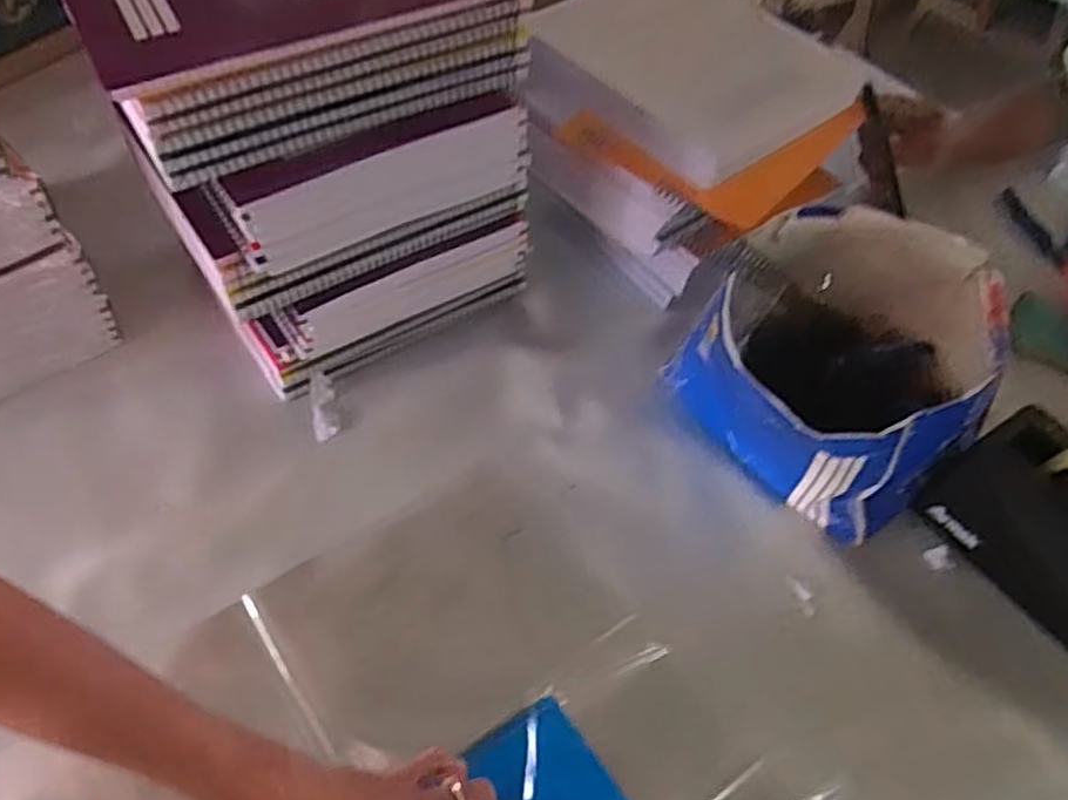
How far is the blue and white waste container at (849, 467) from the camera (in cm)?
61.6
